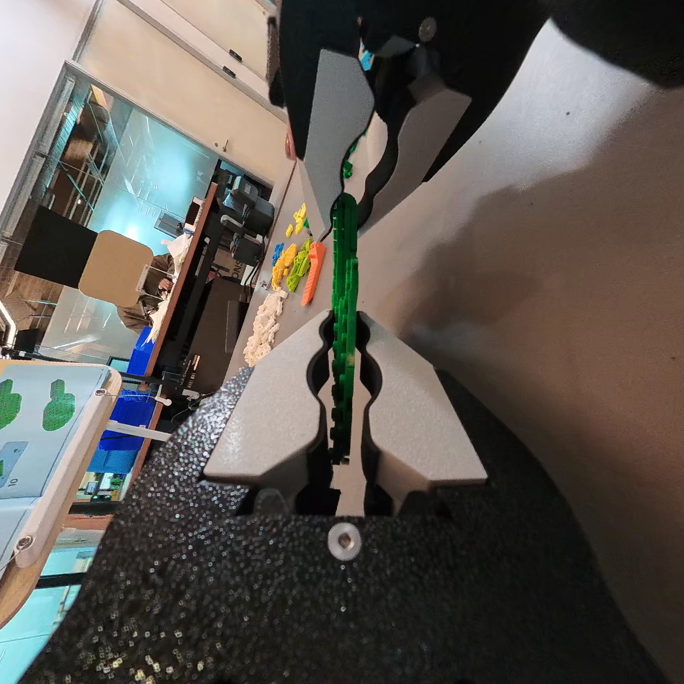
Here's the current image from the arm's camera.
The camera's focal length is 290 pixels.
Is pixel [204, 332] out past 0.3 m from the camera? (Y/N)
Y
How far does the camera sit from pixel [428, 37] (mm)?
98 mm
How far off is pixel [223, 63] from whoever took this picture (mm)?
3565 mm
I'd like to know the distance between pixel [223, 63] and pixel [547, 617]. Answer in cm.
519.0 cm
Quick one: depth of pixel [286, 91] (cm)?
10.7 cm
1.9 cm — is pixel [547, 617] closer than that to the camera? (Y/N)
N
